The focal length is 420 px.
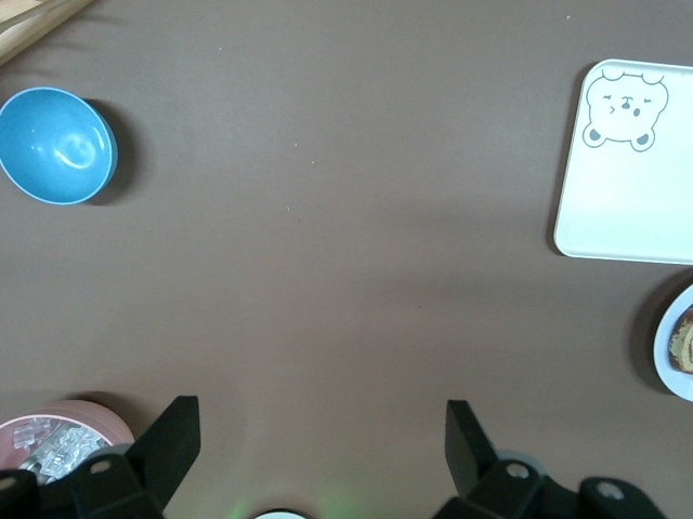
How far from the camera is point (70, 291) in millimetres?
589

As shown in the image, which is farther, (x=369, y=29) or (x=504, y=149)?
(x=504, y=149)

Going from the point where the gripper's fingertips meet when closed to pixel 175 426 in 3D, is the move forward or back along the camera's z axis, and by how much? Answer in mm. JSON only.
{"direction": "back", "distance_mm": 33}

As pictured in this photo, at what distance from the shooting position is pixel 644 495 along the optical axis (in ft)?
0.30

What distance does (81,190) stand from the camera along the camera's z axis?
53.0 cm

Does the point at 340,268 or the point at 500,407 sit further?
the point at 500,407

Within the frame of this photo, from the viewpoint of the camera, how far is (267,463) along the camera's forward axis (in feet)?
2.20

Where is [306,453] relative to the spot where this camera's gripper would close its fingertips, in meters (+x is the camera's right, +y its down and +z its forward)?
(-0.059, 0.241, 0.505)

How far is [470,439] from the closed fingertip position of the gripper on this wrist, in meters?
0.06

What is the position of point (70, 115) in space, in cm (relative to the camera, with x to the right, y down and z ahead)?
(-34.4, -18.4, 51.3)

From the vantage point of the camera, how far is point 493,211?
0.59 m

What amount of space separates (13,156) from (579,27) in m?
0.73

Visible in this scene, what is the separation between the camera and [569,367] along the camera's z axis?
659mm

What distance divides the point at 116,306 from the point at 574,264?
672 millimetres

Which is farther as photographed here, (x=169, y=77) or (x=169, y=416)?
(x=169, y=77)

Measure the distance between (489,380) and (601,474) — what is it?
0.28m

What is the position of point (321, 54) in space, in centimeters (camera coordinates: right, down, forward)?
(-3.7, -27.0, 53.7)

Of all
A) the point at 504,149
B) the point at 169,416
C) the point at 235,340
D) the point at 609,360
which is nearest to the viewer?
the point at 169,416

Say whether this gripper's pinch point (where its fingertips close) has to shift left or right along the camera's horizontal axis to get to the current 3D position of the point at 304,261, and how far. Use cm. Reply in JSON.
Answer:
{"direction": "left", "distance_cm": 5.4}

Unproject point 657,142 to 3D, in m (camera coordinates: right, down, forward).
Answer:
(0.431, -0.171, 0.582)

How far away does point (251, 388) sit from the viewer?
0.64 m

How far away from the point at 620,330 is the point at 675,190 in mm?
220

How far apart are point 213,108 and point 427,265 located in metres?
0.36

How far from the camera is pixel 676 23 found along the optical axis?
0.55 m

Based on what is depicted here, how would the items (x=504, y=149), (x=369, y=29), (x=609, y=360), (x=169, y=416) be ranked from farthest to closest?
(x=609, y=360)
(x=504, y=149)
(x=369, y=29)
(x=169, y=416)

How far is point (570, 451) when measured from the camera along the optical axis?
69.6cm

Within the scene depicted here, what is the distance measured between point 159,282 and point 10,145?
9.31 inches
